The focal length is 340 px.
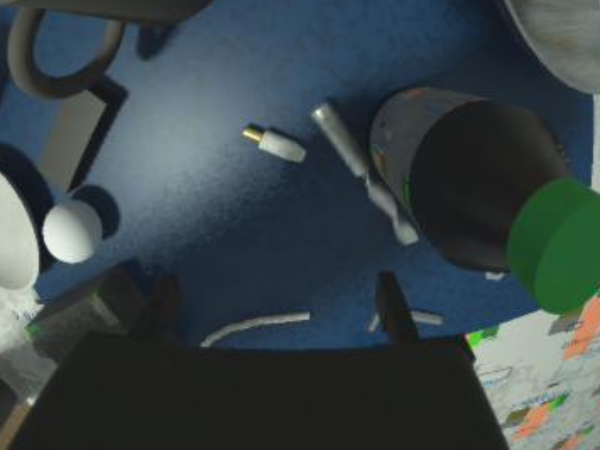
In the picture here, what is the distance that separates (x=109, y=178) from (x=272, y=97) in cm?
11.3

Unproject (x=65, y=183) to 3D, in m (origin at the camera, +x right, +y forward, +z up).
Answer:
(-0.141, 0.171, 0.025)

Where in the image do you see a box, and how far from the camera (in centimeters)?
(90,312), 18.8 centimeters

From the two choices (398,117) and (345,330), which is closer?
(398,117)

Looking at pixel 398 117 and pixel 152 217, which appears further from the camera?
pixel 152 217

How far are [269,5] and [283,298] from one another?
0.586 ft

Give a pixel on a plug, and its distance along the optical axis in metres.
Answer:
[276,144], 0.172 metres

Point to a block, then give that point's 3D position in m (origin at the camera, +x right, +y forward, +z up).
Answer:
(76, 136), at (-0.125, 0.160, 0.050)

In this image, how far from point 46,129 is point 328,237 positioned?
0.648 feet

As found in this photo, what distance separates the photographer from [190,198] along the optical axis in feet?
0.642

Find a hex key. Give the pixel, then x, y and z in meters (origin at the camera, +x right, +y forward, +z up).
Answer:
(416, 313), at (0.083, 0.228, -0.063)

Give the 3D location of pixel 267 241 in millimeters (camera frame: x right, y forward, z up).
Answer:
(-20, 208, -10)

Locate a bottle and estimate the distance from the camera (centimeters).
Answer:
[496, 192], 7.5 centimeters

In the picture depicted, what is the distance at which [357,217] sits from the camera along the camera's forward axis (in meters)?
0.201

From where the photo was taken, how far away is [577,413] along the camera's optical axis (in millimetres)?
337

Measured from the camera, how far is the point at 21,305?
0.239m

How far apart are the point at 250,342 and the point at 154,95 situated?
18.2 cm

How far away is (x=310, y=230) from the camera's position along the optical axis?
205 millimetres

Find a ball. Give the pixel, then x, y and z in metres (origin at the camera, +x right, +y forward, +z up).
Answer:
(71, 230), at (-0.131, 0.167, -0.003)

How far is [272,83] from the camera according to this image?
6.62 inches

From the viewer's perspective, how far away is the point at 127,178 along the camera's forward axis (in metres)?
0.189

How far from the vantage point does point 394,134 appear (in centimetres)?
12.7
